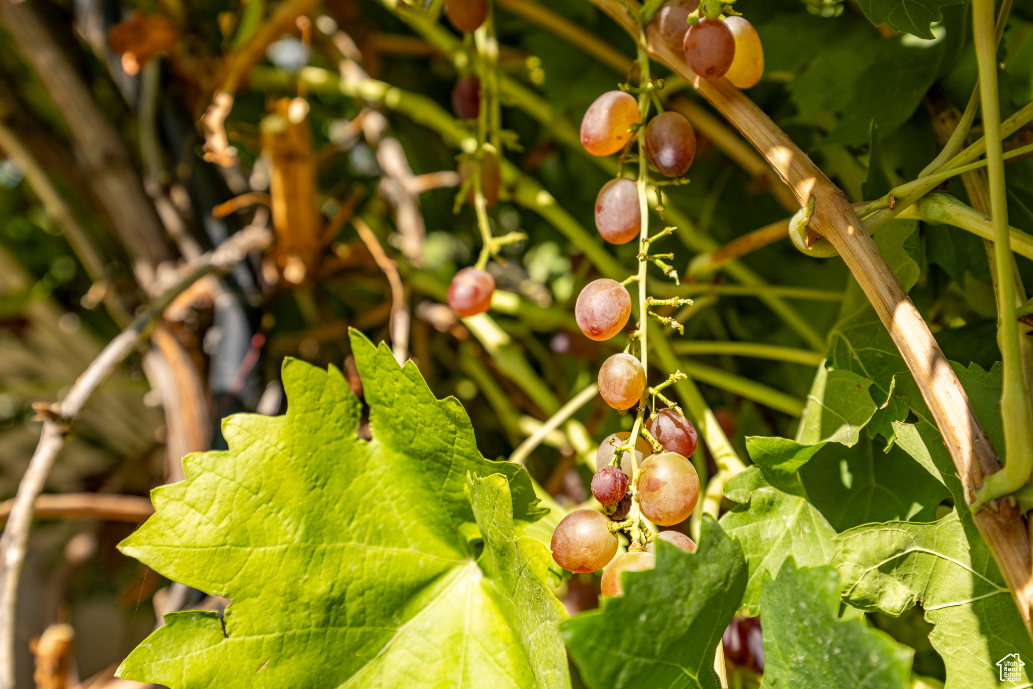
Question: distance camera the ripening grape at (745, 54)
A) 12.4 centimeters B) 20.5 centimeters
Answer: B

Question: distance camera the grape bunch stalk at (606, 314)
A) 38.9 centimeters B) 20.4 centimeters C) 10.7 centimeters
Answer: B

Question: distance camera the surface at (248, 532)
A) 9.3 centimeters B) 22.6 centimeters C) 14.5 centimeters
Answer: B

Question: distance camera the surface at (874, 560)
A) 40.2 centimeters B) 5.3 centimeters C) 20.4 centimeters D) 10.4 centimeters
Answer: C

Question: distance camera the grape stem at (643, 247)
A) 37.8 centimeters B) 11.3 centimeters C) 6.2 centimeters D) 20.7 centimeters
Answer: D

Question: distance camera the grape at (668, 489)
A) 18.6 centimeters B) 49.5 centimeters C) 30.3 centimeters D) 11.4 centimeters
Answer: A

